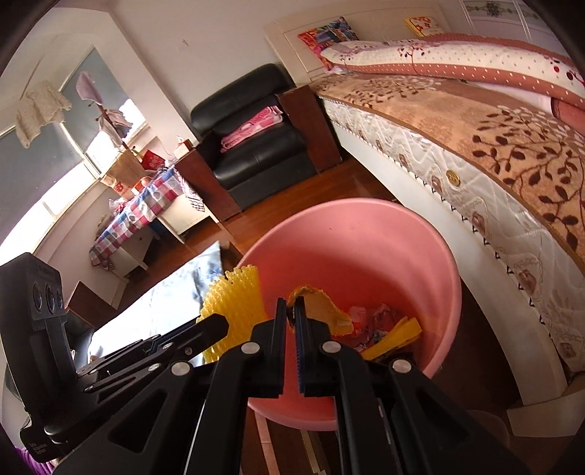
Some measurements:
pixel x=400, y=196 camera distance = 74 centimeters
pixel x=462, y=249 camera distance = 44 centimeters
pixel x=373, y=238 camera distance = 25 centimeters
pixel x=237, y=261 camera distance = 35 centimeters
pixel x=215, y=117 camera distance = 144 centimeters
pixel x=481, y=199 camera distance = 29 centimeters
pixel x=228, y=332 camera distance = 15 centimeters
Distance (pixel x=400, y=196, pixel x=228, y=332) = 78 centimeters
